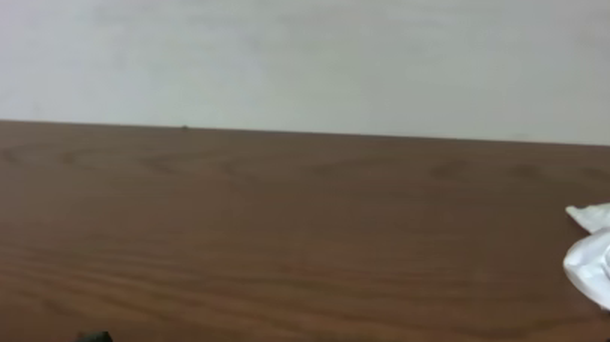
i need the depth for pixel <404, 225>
43.6 centimeters

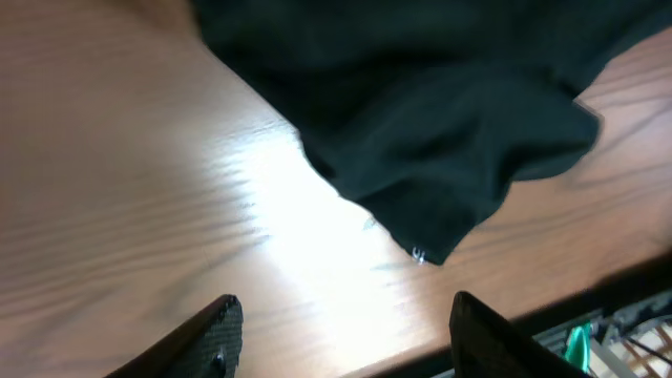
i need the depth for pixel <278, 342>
25.8 centimeters

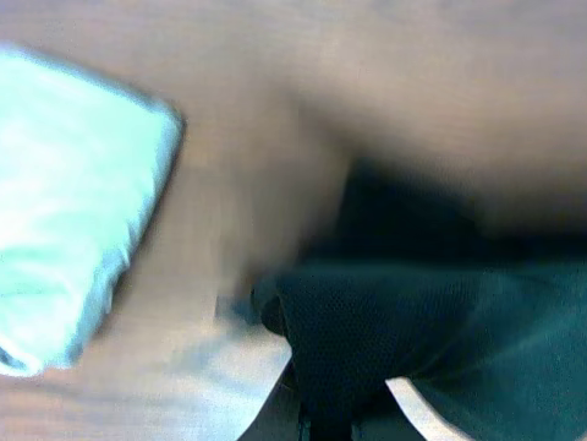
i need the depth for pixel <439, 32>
52.1 centimeters

